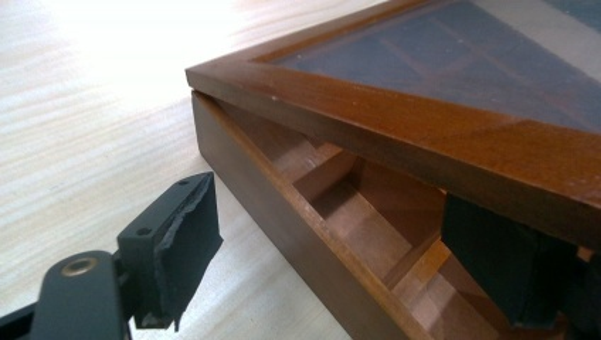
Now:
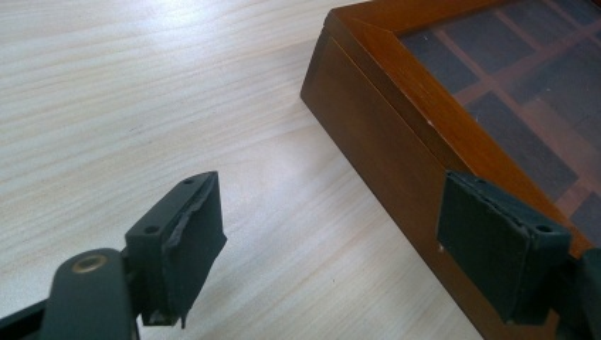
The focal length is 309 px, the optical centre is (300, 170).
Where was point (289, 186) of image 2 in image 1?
hidden
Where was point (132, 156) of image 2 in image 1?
[51, 214]
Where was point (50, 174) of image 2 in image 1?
out of view
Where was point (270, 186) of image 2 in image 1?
hidden
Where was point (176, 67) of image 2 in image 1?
[103, 122]
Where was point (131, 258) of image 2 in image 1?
on the gripper
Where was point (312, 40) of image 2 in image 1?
hidden
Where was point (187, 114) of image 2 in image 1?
[111, 166]
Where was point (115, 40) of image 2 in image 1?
[43, 102]
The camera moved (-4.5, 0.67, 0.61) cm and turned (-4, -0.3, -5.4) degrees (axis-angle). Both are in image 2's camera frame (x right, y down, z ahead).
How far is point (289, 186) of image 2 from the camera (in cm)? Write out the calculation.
Match in image 1: hidden, so can't triangulate
Depth: about 16.5 cm
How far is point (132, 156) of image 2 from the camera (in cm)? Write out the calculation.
Match in image 1: (51, 214)
Lens distortion: small
Without the rotation = (51, 214) rotated by (4, 0.3, 5.4) degrees = (53, 169)
Shift in x = 53 - 132 = -79 px
Pixels from centre = 53 - 300 = -247 px
Depth = (focal length * move right - pixels from centre * move ahead) / shift = (309 * (-4.5) - (-247) * 0.61) / (-79) = (-1390.5 - (-150.67)) / (-79) = -1239.83 / (-79) = 15.7 cm
